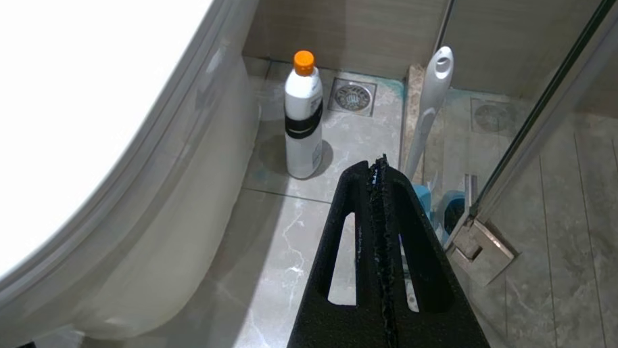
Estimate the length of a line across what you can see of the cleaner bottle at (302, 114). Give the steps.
True size: about 6.4 cm
Opposite edges: (284, 114), (322, 114)
Apparent size = 322 - 284 = 38 px
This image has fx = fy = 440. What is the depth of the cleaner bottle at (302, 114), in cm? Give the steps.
Depth = focal length * true size / apparent size = 440 * 6.4 / 38 = 74.1 cm
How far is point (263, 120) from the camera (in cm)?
90.9
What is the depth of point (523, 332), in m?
0.68
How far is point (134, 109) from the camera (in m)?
0.37
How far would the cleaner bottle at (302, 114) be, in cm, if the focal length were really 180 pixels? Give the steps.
Depth = focal length * true size / apparent size = 180 * 6.4 / 38 = 30.3 cm
